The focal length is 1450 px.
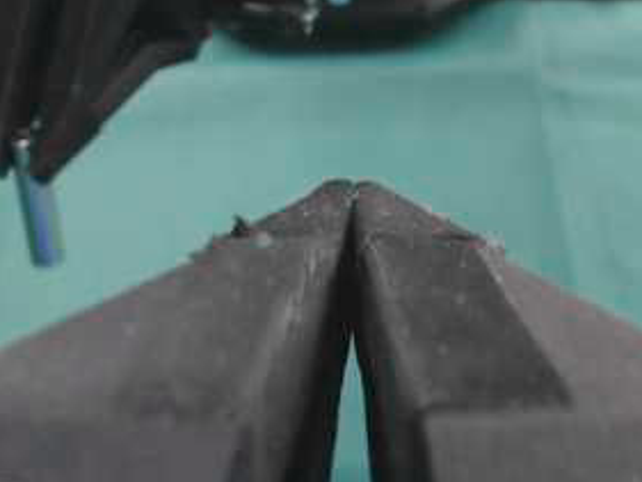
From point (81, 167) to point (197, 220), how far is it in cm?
5.7

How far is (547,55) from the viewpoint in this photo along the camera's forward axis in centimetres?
64.5

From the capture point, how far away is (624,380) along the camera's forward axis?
0.067 meters

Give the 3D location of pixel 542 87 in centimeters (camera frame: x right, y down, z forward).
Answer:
(9.6, -6.6, 62.8)

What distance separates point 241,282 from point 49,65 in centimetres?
30.3

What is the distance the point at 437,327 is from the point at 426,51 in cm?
58.0

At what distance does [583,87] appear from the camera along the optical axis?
2.060ft

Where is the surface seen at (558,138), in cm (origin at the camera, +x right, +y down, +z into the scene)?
(9.8, -4.2, 59.9)

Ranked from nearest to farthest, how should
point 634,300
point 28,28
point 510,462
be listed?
point 510,462
point 28,28
point 634,300

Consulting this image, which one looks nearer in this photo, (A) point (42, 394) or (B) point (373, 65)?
(A) point (42, 394)

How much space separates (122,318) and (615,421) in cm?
2.9

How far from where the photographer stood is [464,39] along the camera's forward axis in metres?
0.655

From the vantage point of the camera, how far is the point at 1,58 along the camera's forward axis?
1.223 feet

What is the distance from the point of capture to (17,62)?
37.2 cm

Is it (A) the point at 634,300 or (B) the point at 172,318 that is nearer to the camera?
(B) the point at 172,318

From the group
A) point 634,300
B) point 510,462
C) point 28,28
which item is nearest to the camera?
point 510,462

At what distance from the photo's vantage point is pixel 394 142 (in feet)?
1.958

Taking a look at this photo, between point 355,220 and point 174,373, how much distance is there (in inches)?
1.70

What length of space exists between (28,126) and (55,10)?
0.032 m

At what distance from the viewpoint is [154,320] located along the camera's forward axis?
7.8 cm

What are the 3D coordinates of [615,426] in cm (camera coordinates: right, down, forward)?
(1.2, 0.8, 6.1)

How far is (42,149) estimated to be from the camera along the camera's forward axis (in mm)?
375

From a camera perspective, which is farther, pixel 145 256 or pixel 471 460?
pixel 145 256
